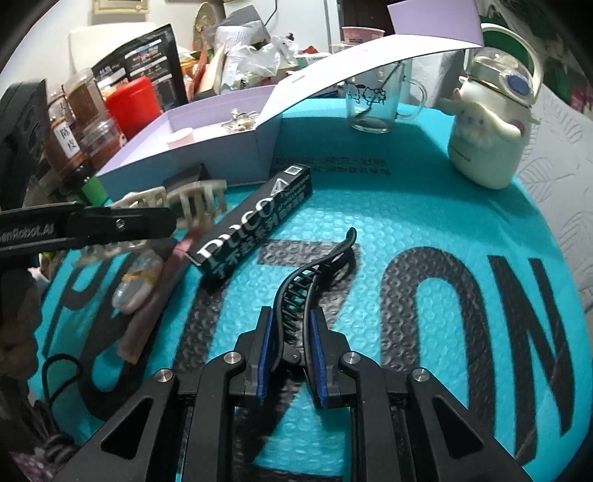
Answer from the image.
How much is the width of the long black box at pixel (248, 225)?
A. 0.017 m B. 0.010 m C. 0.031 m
C.
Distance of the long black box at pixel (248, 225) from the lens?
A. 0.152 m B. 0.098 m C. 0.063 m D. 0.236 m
A.
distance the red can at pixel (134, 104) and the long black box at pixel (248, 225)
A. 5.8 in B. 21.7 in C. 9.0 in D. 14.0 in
D.
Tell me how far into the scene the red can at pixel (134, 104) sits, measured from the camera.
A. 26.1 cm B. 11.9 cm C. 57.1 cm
A.
